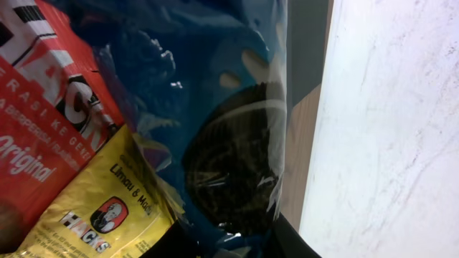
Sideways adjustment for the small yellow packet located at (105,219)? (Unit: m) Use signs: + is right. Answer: -0.061
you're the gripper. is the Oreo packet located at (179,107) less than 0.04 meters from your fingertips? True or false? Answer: False.
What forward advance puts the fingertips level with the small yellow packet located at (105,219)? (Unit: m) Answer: 0.012
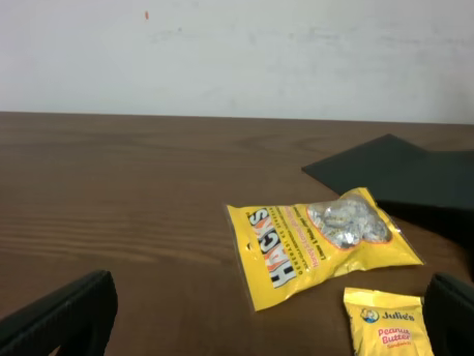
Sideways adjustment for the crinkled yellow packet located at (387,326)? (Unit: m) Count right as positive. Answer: 0.087
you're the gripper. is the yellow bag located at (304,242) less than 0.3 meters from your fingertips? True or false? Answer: True.
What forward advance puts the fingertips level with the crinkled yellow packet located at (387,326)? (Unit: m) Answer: 0.097
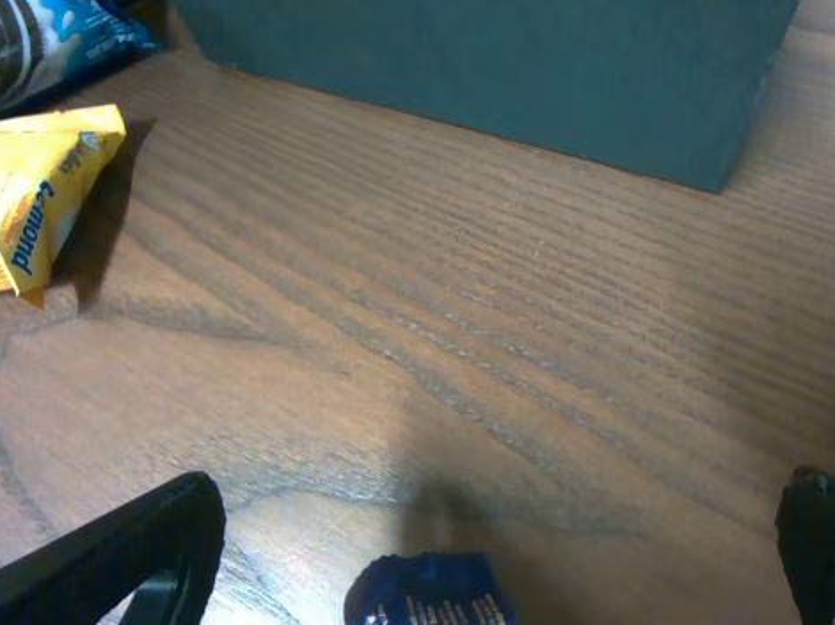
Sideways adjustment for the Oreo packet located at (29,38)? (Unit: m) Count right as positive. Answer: -0.166
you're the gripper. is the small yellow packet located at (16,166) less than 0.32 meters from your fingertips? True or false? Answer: True.
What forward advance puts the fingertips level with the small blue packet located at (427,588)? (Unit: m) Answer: 0.011
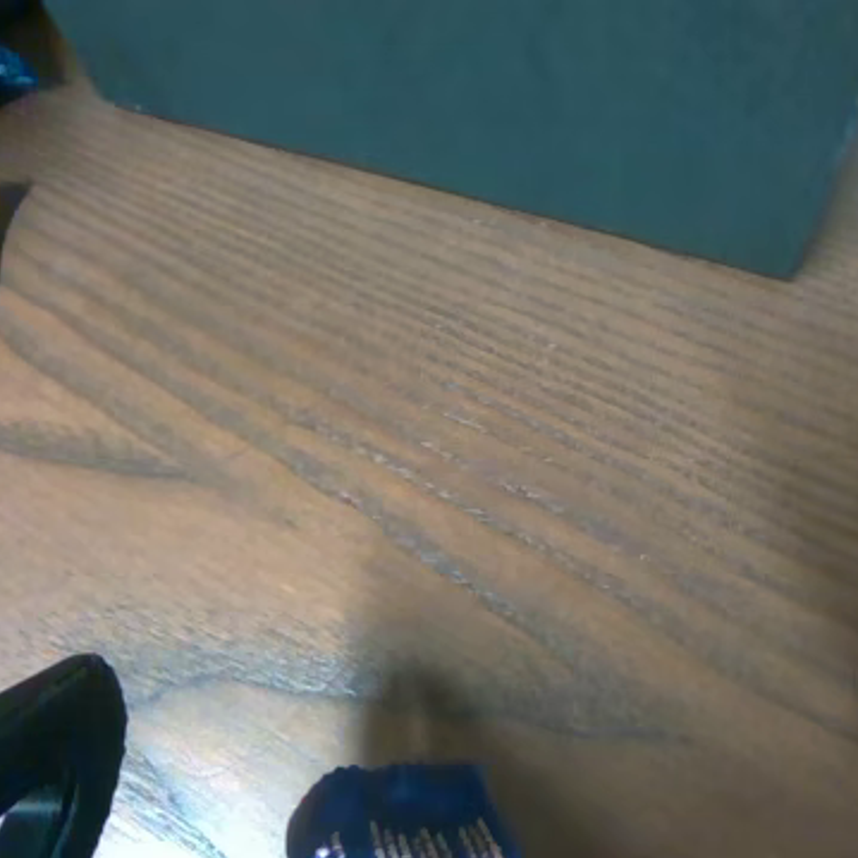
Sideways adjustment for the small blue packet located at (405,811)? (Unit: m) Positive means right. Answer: -0.013
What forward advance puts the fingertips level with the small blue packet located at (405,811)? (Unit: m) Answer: 0.011
